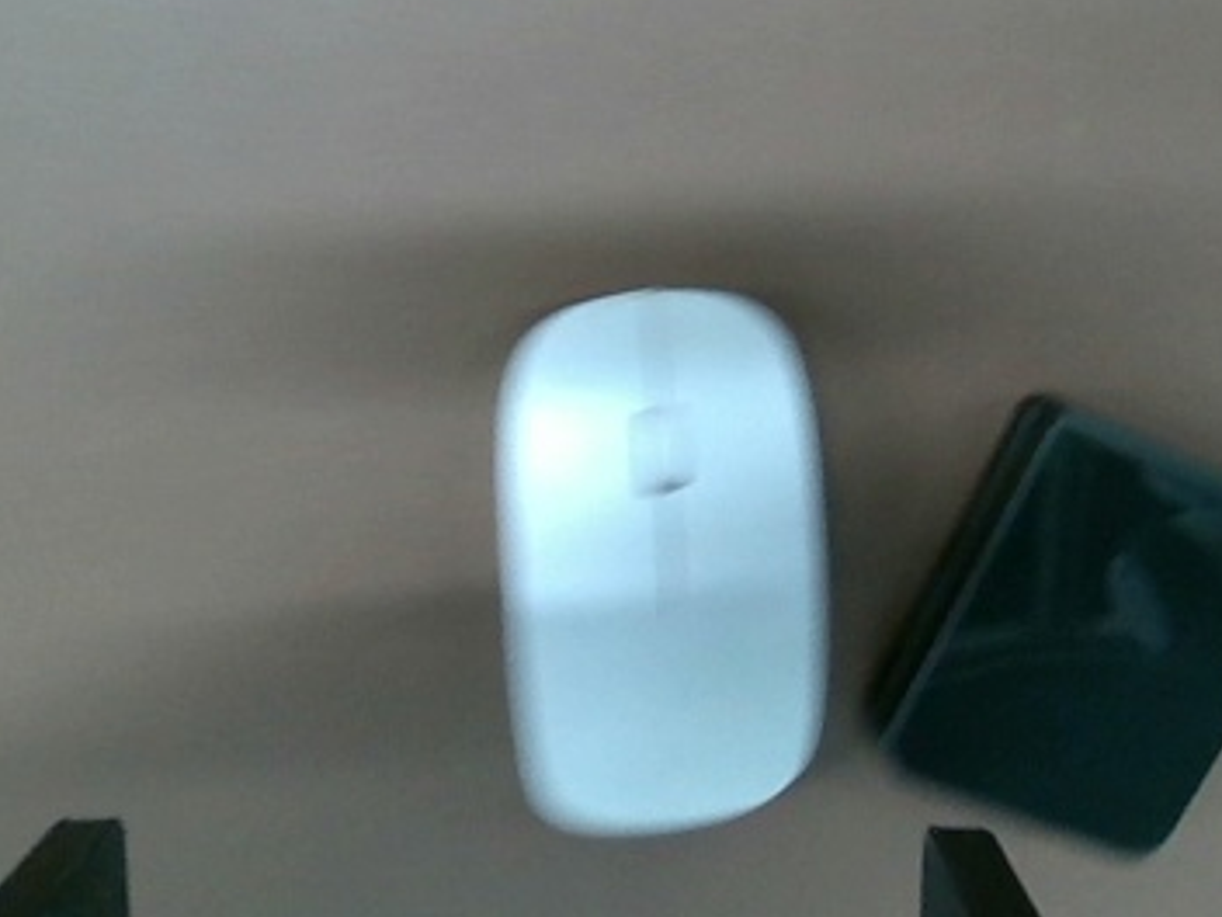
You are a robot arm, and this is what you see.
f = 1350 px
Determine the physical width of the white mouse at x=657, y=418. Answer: approx. 6.3 centimetres
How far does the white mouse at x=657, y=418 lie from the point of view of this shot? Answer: approx. 25.7 centimetres
